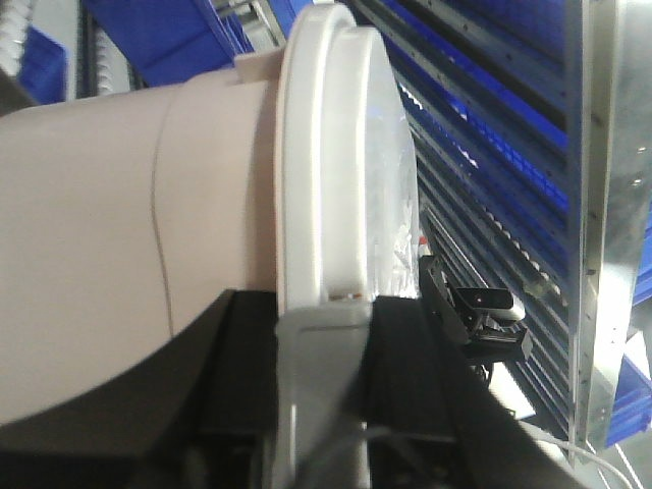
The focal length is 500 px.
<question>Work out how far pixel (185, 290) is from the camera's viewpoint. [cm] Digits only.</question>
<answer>13.2</answer>
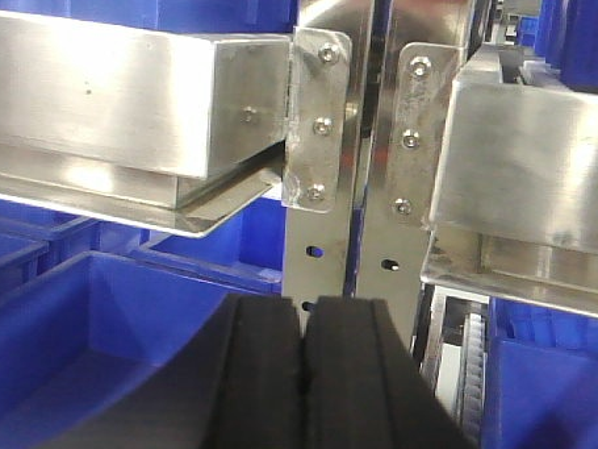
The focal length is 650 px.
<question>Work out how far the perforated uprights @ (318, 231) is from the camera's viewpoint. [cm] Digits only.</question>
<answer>48.2</answer>
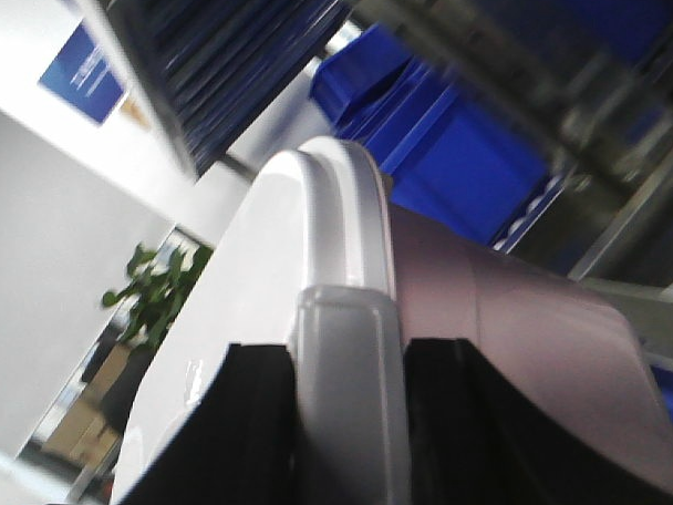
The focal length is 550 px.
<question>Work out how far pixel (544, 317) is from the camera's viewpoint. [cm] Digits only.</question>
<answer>16.0</answer>
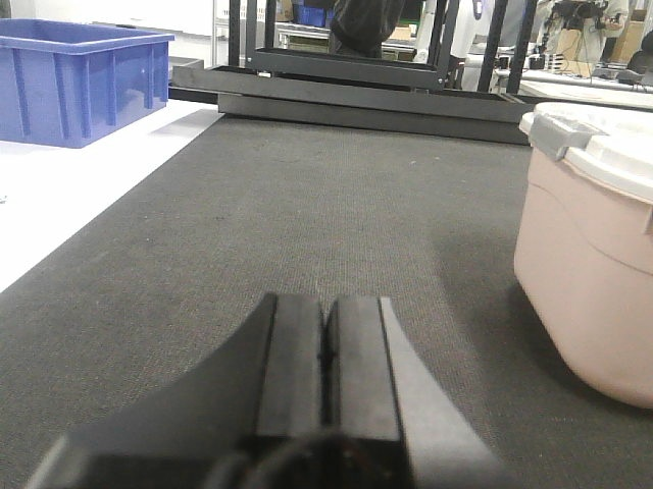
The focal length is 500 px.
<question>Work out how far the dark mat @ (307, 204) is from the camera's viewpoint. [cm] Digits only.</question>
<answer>60.9</answer>
